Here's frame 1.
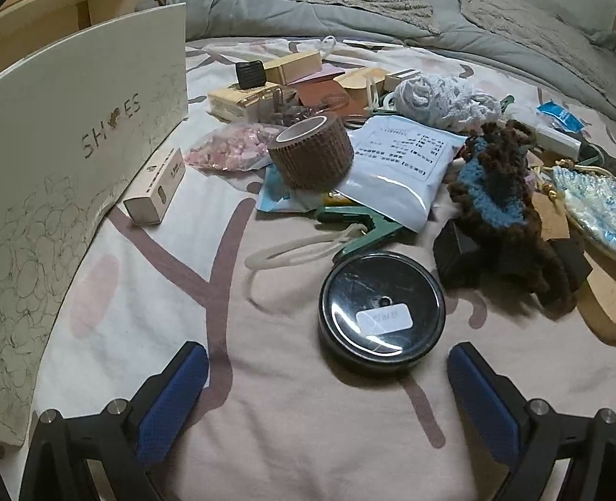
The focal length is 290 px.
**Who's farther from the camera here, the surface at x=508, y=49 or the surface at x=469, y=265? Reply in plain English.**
That would be the surface at x=508, y=49.

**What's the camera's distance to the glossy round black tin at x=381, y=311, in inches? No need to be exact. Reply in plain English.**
It's about 4 inches away.

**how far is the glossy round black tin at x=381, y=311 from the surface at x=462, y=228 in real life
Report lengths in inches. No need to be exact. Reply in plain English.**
It comes to 2 inches.

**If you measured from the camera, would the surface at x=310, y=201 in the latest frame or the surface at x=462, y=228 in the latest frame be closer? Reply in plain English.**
I'd say the surface at x=462, y=228 in the latest frame.

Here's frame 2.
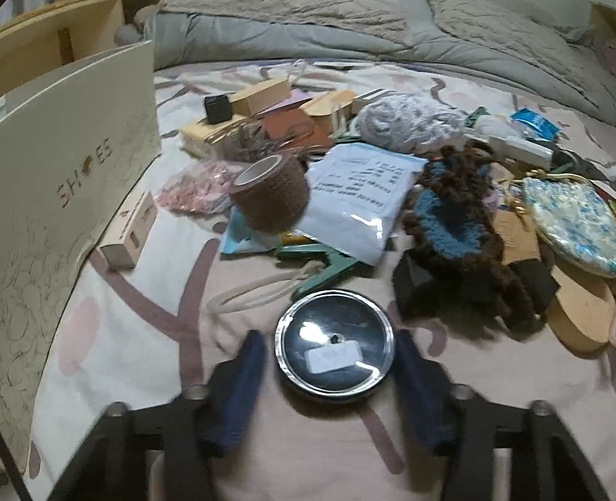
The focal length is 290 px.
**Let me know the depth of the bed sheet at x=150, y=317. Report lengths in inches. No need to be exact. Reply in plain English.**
That's 5 inches.

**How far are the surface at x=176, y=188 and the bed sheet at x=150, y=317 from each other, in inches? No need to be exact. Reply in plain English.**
Looks like 4 inches.

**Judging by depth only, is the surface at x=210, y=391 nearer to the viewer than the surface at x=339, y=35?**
Yes.

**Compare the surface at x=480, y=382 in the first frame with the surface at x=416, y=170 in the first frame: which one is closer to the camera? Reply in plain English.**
The nearer one is the surface at x=480, y=382 in the first frame.

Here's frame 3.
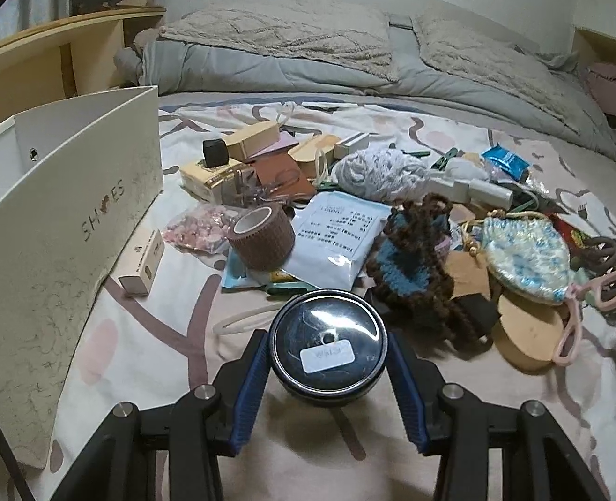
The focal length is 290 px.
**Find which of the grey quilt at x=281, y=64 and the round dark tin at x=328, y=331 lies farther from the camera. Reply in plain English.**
The grey quilt, I'd say.

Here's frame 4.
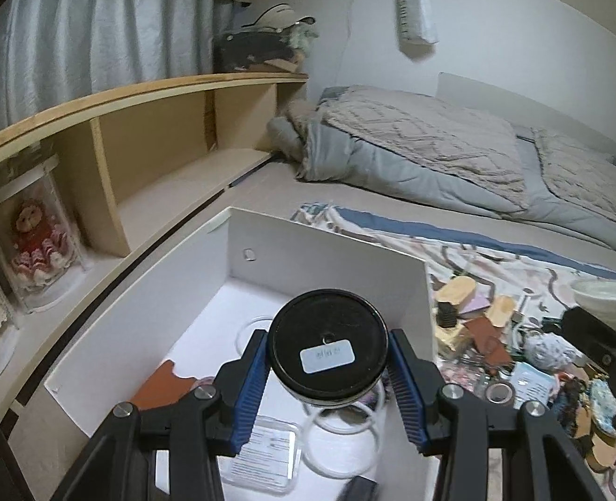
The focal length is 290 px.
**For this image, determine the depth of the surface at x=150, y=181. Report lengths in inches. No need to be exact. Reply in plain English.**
29 inches or so.

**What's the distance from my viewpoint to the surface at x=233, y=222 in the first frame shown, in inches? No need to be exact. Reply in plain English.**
That's 6 inches.

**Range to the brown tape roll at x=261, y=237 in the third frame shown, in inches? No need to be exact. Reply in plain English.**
About 7 inches.

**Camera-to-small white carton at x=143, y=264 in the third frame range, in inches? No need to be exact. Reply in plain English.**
Maybe 7 inches.

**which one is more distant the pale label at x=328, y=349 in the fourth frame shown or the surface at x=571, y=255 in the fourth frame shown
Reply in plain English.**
The surface at x=571, y=255 in the fourth frame shown sits farther back.

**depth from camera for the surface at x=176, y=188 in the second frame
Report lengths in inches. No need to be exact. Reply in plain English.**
7 inches from the camera.

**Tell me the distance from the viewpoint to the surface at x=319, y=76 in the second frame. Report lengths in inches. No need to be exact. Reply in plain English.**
14 inches from the camera.

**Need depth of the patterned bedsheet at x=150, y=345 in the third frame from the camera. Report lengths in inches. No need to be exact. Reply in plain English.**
Maybe 6 inches.

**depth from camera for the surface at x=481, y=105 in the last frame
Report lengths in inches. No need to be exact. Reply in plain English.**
36 inches from the camera.

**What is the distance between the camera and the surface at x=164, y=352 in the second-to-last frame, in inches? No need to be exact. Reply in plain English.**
It's roughly 6 inches from the lens.

